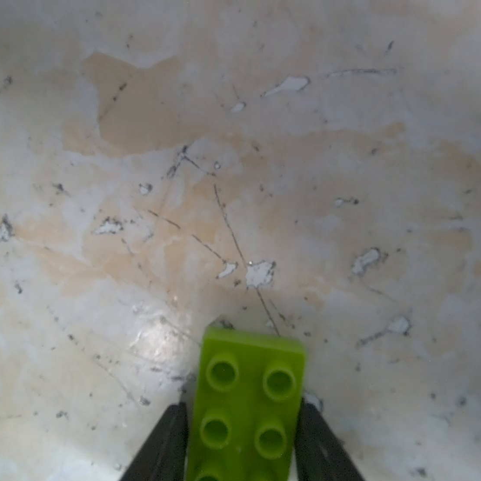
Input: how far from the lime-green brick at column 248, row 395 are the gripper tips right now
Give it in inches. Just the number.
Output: 0.8
